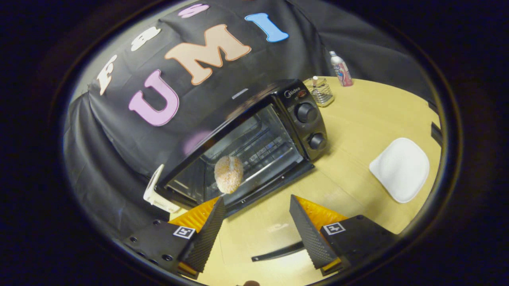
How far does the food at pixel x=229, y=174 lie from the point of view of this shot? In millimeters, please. 214
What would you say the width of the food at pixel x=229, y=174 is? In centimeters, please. 5.2
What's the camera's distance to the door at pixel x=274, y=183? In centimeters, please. 24.3
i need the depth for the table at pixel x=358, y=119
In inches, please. 10.9
